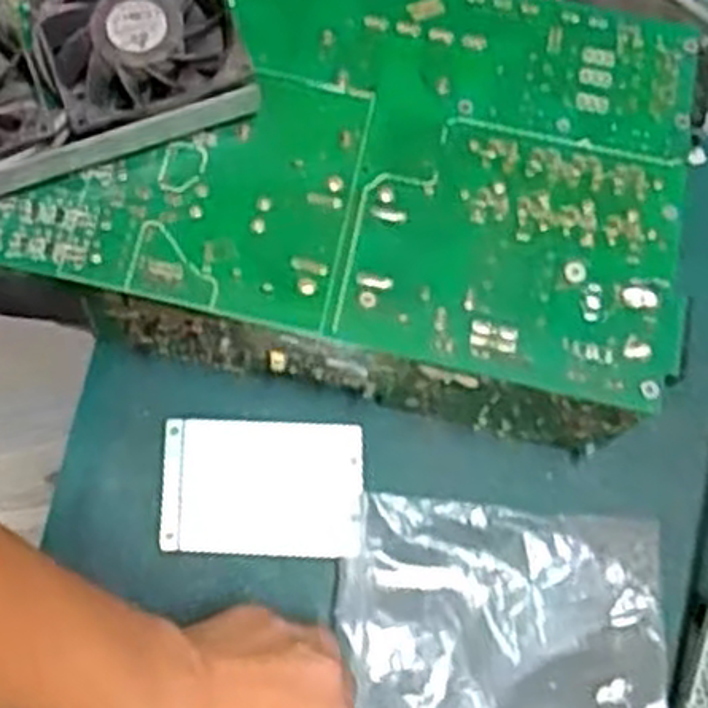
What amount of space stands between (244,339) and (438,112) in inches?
6.04

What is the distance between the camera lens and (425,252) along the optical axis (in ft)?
1.807

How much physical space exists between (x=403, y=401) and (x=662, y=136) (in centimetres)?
19.4

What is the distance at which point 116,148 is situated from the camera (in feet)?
1.752

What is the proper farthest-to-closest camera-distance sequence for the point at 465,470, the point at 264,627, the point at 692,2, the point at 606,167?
the point at 692,2 → the point at 465,470 → the point at 606,167 → the point at 264,627

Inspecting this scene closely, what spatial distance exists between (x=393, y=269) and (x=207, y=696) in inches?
8.35

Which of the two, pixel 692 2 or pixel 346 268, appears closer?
pixel 346 268

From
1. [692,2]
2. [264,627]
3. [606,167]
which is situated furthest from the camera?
[692,2]

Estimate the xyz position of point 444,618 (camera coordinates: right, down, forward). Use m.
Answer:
(0.045, 0.135, 0.604)

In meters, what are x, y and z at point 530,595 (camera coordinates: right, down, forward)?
(0.091, 0.125, 0.619)

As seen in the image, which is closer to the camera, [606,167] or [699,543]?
[606,167]

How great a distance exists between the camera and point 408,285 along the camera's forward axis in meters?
0.544

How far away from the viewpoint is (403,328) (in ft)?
1.773

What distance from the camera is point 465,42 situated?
0.586 meters

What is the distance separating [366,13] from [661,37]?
0.153 meters

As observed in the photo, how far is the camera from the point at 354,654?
573 millimetres

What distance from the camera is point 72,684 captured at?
0.426 metres

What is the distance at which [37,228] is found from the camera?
53.6 centimetres

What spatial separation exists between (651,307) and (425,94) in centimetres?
15.3

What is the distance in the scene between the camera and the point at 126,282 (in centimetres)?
53.0

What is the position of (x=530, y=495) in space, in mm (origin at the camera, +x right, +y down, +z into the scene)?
(94, 75, 637)

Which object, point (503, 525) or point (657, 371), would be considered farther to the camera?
point (503, 525)

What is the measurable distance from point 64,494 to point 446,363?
23.4cm
